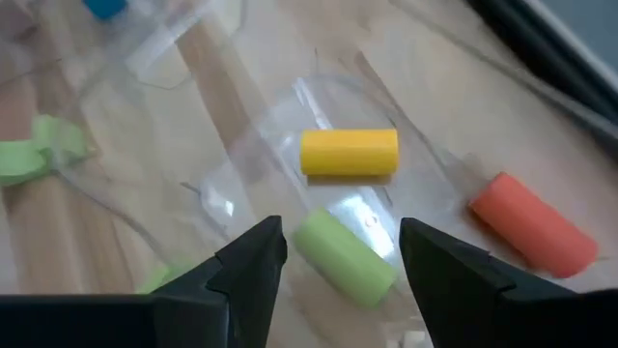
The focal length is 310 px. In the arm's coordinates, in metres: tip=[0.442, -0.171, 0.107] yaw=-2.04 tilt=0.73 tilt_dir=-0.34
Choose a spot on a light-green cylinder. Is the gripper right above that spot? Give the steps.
Light-green cylinder: at (344, 256)
Where the gripper would land: (347, 258)
Gap right in the image ≈ -0.002 m
Gap up in the image ≈ 0.001 m
Image right, in the arm's axes = (cos(yaw), sin(yaw)) = (cos(-2.04), sin(-2.04)) = (-0.452, -0.892)
Image up, in the arm's axes = (-sin(yaw), cos(yaw)) = (0.892, -0.452)
Move = gap right * image right + gap up * image up = -0.002 * (-0.452, -0.892) + 0.001 * (0.892, -0.452) = (0.002, 0.001) m
New position = tip + move = (0.442, -0.171) + (0.002, 0.001) = (0.444, -0.170) m
Distance to move = sqrt(0.002^2 + 0.001^2) = 0.002 m
Lined up (within 0.02 m)? 0.002 < 0.02, so yes
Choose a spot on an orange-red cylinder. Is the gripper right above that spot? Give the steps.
Orange-red cylinder: at (531, 229)
Where the gripper would land: (347, 258)
Gap right in the image ≈ 0.107 m
Gap up in the image ≈ 0.014 m
Image right, in the arm's axes = (cos(yaw), sin(yaw)) = (cos(-2.04), sin(-2.04)) = (-0.452, -0.892)
Image up, in the arm's axes = (-sin(yaw), cos(yaw)) = (0.892, -0.452)
Move = gap right * image right + gap up * image up = 0.107 * (-0.452, -0.892) + 0.014 * (0.892, -0.452) = (-0.036, -0.102) m
New position = tip + move = (0.442, -0.171) + (-0.036, -0.102) = (0.406, -0.273) m
Distance to move = sqrt((-0.036)^2 + (-0.102)^2) = 0.108 m
Lined up (within 0.02 m)? 0.108 >= 0.02, so no
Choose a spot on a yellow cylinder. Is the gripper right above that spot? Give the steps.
Yellow cylinder: at (350, 153)
Where the gripper would land: (347, 258)
Gap right in the image ≈ 0.004 m
Gap up in the image ≈ 0.061 m
Image right, in the arm's axes = (cos(yaw), sin(yaw)) = (cos(-2.04), sin(-2.04)) = (-0.452, -0.892)
Image up, in the arm's axes = (-sin(yaw), cos(yaw)) = (0.892, -0.452)
Move = gap right * image right + gap up * image up = 0.004 * (-0.452, -0.892) + 0.061 * (0.892, -0.452) = (0.053, -0.031) m
New position = tip + move = (0.442, -0.171) + (0.053, -0.031) = (0.495, -0.202) m
Distance to move = sqrt(0.053^2 + (-0.031)^2) = 0.061 m
Lined up (within 0.02 m)? 0.061 >= 0.02, so no
